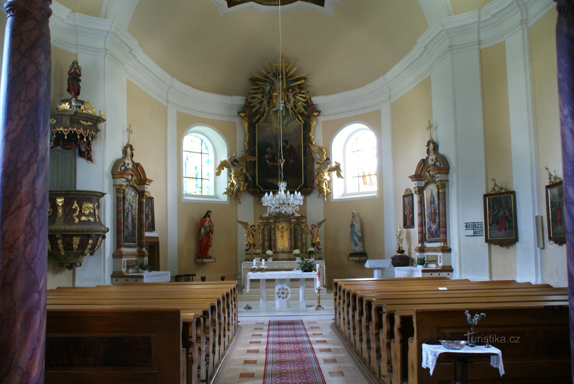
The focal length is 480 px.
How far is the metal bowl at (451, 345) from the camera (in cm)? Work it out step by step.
Opposite edges: (439, 341), (466, 341)
Actual span ≈ 21.8 cm
Span in the image = 466 - 439 = 27 px
Distance from the camera = focal length * actual span / span in the image = 480 * 21.8 / 27 = 387.6 cm
